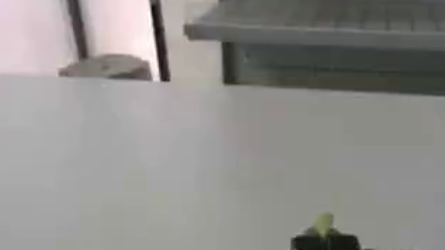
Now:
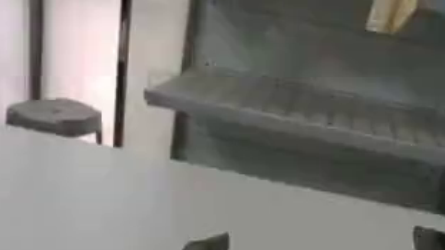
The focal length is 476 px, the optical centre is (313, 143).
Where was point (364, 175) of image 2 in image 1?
[432, 83]
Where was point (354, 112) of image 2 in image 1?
[414, 12]
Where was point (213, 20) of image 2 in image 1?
out of view
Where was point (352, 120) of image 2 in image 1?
[414, 21]
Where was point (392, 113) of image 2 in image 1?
out of view
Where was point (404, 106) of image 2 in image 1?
out of view
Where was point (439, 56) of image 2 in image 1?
out of view
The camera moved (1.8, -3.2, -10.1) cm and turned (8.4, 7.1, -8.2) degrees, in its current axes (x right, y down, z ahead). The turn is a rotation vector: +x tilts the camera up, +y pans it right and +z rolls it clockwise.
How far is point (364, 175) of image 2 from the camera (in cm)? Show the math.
Same point in image 1: (432, 83)
Lens distortion: small
With the camera's turn undone = (432, 83) rotated by (-8.4, -7.1, 8.2) degrees = (373, 166)
Disparity in x = 373 − 364 = 9 px, too small to triangulate
Depth by eye ≈ 155.7 cm
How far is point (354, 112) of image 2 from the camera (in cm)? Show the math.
Same point in image 1: (414, 12)
Lens distortion: small
With the camera's turn undone = (414, 12) rotated by (-8.4, -7.1, 8.2) degrees = (364, 97)
Disparity in y = 97 − 112 = -15 px
Pixels from centre = 97 − 143 = -46 px
Depth = (focal length × move down − pixels from centre × move ahead) / disparity = (476 × (-3.2) − (-46) × (-10.1)) / (-15) = (-1523.2 − 464.6) / (-15) = -1987.8 / (-15) = 132.5 cm
